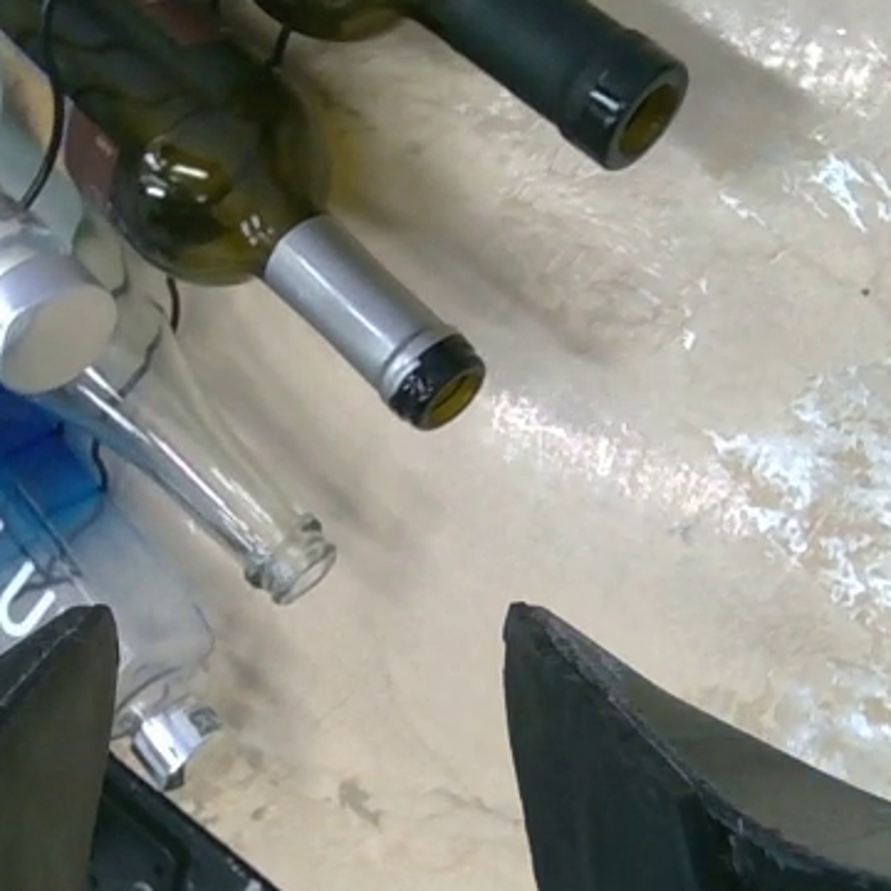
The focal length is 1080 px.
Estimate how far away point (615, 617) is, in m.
0.350
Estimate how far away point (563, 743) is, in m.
0.118
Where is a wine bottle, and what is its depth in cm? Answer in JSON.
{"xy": [194, 142], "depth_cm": 32.8}
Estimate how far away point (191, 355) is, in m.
0.447
